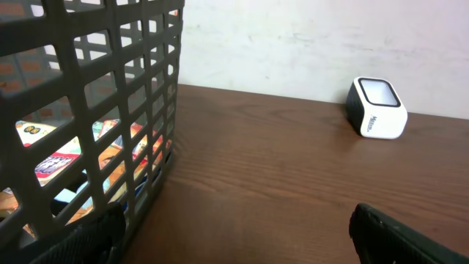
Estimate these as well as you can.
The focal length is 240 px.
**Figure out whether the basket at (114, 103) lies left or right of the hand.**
left

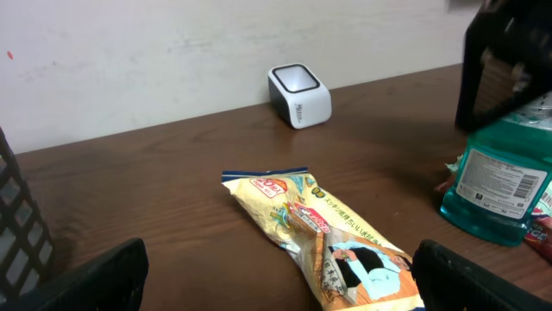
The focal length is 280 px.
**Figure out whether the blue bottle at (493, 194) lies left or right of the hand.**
right

